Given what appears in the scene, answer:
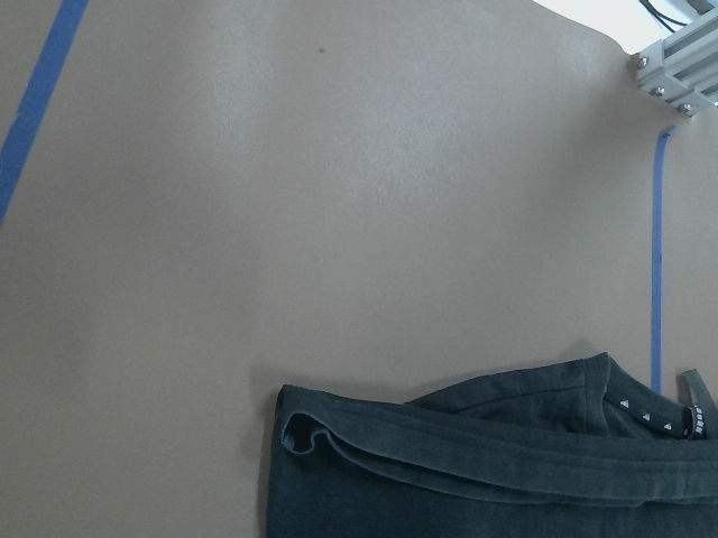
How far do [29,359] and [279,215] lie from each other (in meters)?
0.13

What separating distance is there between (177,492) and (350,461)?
3.12 inches

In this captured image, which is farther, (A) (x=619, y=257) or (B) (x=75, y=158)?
(A) (x=619, y=257)

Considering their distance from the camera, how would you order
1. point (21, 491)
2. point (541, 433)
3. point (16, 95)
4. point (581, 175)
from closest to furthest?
point (21, 491)
point (16, 95)
point (541, 433)
point (581, 175)

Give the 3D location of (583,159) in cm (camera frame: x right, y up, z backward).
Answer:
(15.8, 7.9, -36.8)

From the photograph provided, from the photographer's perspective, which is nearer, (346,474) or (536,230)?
(346,474)

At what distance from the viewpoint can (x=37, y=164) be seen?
226mm

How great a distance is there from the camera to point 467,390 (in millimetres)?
286

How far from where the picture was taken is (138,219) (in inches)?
9.40

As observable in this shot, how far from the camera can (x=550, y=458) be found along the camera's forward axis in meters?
0.29

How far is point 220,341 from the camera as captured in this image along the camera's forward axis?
24.4cm

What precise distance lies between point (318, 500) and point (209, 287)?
113 mm

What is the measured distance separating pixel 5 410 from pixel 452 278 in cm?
22.3

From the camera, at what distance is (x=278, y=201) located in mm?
269

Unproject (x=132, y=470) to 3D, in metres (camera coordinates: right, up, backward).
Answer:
(-0.095, -0.083, -0.218)

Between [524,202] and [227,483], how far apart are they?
0.24m

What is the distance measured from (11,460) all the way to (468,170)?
27.3 centimetres

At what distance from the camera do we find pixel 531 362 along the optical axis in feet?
1.03

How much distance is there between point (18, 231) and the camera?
0.22 metres

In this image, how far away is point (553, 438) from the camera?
0.30 meters

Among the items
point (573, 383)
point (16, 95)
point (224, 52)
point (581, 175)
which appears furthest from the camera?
point (581, 175)

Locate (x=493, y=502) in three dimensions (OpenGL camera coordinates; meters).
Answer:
(0.072, -0.125, -0.282)

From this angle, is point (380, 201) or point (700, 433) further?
point (700, 433)
